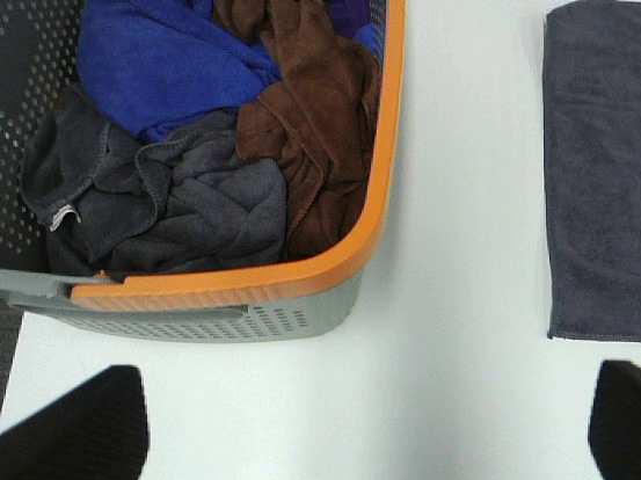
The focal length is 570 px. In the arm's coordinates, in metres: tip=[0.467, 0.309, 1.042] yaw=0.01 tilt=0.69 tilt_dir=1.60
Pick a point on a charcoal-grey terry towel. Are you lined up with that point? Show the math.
Charcoal-grey terry towel: pixel (174, 205)
Spot straight below the gripper: (363, 433)
Gap right in the picture ≈ -0.136 m
Gap up in the picture ≈ 0.149 m
Picture right, in the arm's axes = (cos(yaw), sin(yaw)) = (cos(0.01), sin(0.01)) = (1.000, 0.010)
Picture up, in the arm's axes = (-sin(yaw), cos(yaw)) = (-0.010, 1.000)
Move = gap right × picture right + gap up × picture up = -0.136 × (1.000, 0.010) + 0.149 × (-0.010, 1.000) = (-0.137, 0.148) m
Goal = tip + move = (0.467, 0.309) + (-0.137, 0.148) = (0.330, 0.457) m
Distance to move = √((-0.137)² + 0.148²) = 0.202 m
Lined up (within 0.02 m)? 0.202 ≥ 0.02, so no
